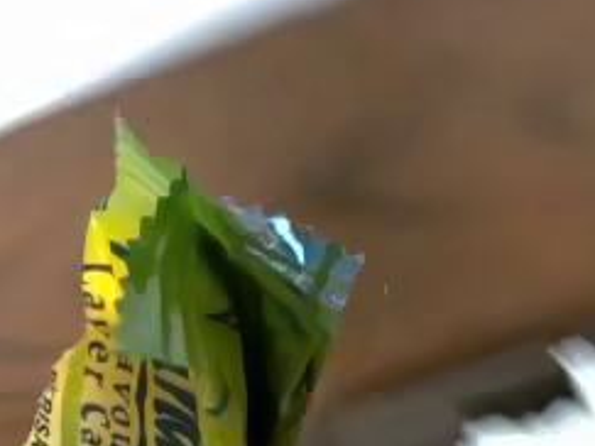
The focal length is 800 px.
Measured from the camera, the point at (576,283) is 31.8 cm away.
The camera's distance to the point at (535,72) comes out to 35.6 cm.
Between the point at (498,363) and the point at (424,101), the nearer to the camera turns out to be the point at (498,363).
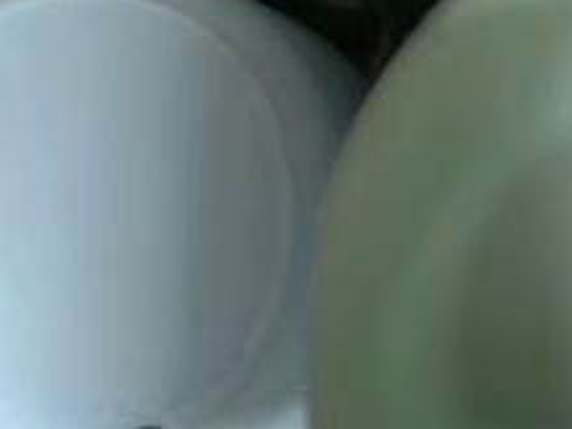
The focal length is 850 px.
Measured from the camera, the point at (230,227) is 14.7 cm away.
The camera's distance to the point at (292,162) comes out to 14.7 cm.
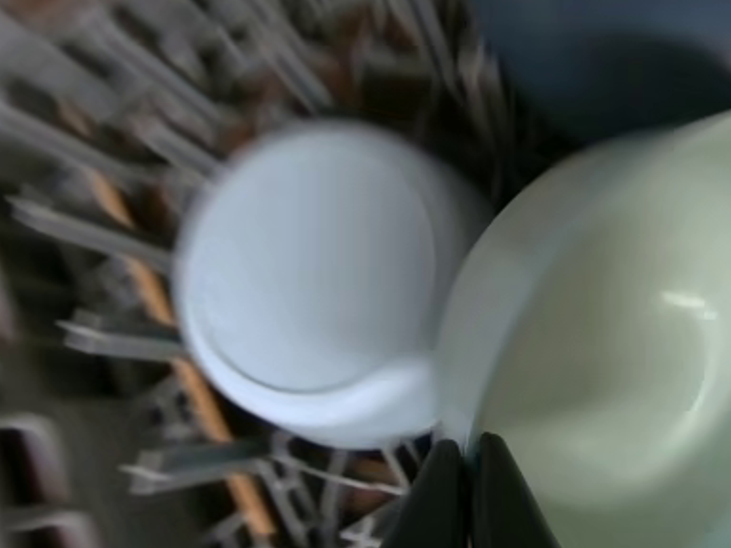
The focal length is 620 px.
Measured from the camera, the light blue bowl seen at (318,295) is 19.5 cm away.
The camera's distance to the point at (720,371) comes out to 14.1 cm.
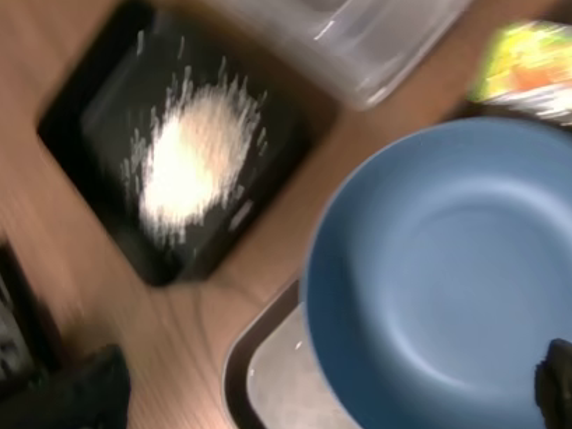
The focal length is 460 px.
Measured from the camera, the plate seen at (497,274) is 28.1 cm away.
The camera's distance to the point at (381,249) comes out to 31.6 cm.
